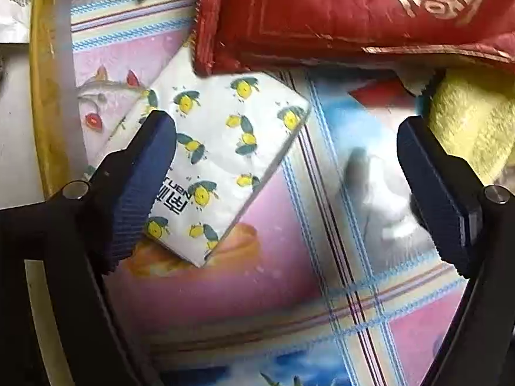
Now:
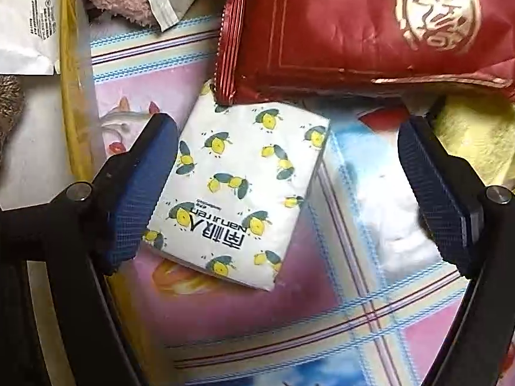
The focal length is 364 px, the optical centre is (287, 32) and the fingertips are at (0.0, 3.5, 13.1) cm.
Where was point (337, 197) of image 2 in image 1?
[323, 177]
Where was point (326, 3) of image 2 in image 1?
out of view
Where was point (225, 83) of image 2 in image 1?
[203, 52]
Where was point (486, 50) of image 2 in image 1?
[490, 20]
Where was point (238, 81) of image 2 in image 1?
[217, 49]
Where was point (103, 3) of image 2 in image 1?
out of view
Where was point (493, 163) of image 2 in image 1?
[493, 148]
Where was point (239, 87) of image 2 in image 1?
[218, 56]
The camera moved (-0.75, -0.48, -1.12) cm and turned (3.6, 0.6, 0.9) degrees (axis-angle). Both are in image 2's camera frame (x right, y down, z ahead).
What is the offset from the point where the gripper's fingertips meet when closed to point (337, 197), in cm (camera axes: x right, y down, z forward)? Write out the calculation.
Match in image 1: (323, 177)
Lens distortion: too large to triangulate
Estimated depth: about 14.3 cm
Right of the camera: about 2.1 cm
Down from the camera: about 7.0 cm
From the fingertips = (right, down, depth) - fingertips = (2.1, 7.0, 14.3) - (0.0, 3.5, 13.1) = (2.1, 3.5, 1.2) cm
Would the fingertips close on that exact spot? no
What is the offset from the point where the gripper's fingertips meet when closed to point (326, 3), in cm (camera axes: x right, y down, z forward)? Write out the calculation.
Match in image 1: out of view, so can't triangulate
Estimated depth: about 13.8 cm
Right of the camera = (x - centre x) * depth / focal length = (326 - 287) * 13.8 / 364 = 1.5 cm
Down from the camera = (y - centre y) * depth / focal length = (3 - 32) * 13.8 / 364 = -1.1 cm
From the fingertips = (right, down, depth) - fingertips = (1.5, -1.1, 13.8) - (0.0, 3.5, 13.1) = (1.5, -4.6, 0.7) cm
Would the fingertips close on that exact spot? no
